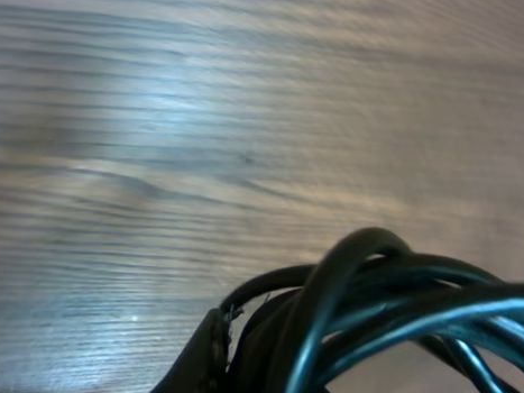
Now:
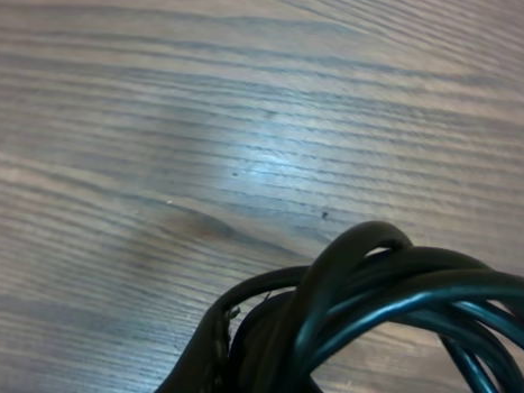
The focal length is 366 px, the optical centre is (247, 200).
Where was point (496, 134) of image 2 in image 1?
[396, 65]
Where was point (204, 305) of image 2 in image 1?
[137, 270]
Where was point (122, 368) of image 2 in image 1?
[57, 349]
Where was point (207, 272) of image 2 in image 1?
[133, 236]
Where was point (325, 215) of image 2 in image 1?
[249, 161]
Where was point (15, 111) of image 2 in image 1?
out of view
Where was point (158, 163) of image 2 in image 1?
[57, 124]
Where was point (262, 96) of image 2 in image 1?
[167, 36]
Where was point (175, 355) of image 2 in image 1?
[113, 324]
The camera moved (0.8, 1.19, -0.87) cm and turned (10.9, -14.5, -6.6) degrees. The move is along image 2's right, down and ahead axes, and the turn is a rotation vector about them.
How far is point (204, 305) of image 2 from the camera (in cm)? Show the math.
In image 1: (137, 270)
Lens distortion: small
Corrected for the turn = (137, 270) rotated by (-10.9, 14.5, 6.6) degrees = (218, 333)
Parallax in y = 333 − 305 = 28 px
Pixels from centre = 333 − 200 = 133 px
Depth = (focal length × move down − pixels from centre × move ahead) / parallax = (366 × 1.19 − 133 × (-0.87)) / 28 = (435.54 − (-115.71)) / 28 = 551.25 / 28 = 19.7 cm
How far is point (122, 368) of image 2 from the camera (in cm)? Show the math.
In image 1: (57, 349)
Lens distortion: small
Corrected for the turn = (57, 349) rotated by (-10.9, 14.5, 6.6) degrees = (132, 399)
Parallax in y = 399 − 368 = 31 px
Pixels from centre = 399 − 200 = 199 px
Depth = (focal length × move down − pixels from centre × move ahead) / parallax = (366 × 1.19 − 199 × (-0.87)) / 31 = (435.54 − (-173.13)) / 31 = 608.67 / 31 = 19.6 cm
